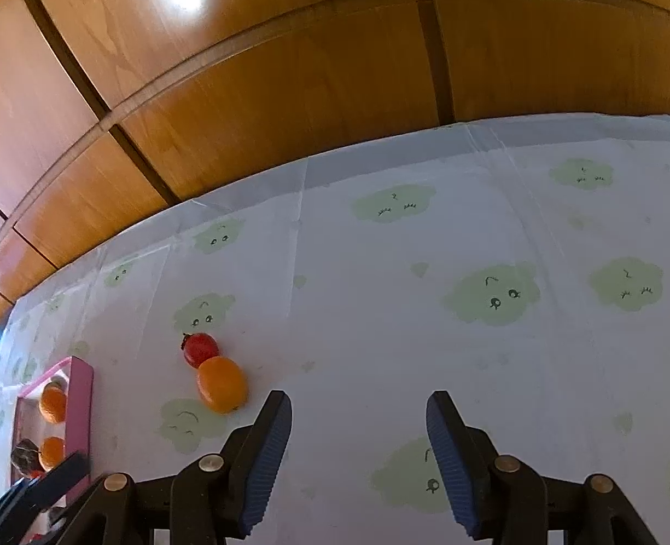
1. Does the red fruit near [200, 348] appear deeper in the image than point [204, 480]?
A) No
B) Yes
B
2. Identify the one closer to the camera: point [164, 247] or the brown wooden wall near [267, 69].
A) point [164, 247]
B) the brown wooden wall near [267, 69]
B
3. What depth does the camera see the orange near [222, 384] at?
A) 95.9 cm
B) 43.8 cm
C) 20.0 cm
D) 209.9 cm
C
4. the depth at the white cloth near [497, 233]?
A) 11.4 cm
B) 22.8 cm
B
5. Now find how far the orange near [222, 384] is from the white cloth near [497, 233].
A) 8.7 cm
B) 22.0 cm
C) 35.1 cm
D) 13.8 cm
B
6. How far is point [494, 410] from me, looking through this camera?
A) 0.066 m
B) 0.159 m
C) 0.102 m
B
